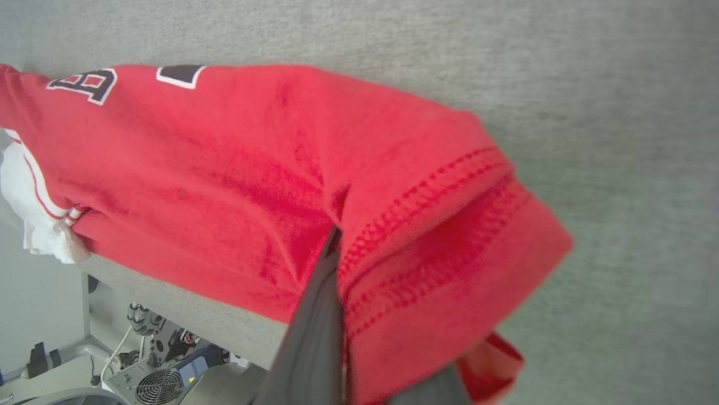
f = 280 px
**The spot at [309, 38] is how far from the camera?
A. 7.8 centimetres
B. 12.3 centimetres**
B.

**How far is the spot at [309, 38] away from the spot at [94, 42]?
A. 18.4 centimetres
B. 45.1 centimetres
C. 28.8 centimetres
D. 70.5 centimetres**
A.

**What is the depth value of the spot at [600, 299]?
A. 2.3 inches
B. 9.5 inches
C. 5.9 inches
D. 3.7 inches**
D.

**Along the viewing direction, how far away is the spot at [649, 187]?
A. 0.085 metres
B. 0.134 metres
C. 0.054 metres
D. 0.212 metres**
A.

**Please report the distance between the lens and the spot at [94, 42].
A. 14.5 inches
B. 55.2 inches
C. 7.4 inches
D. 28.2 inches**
C.

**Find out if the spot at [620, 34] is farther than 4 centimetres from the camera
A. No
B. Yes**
B.

